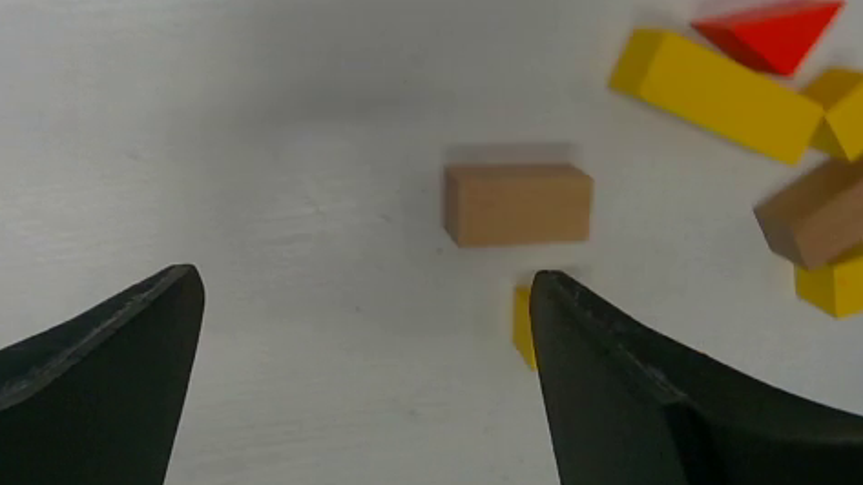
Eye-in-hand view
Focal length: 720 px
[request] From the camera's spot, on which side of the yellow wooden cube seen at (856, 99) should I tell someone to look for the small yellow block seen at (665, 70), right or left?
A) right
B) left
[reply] B)
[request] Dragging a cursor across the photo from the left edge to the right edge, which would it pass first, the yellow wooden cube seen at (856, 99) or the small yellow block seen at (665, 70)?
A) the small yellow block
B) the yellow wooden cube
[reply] A)
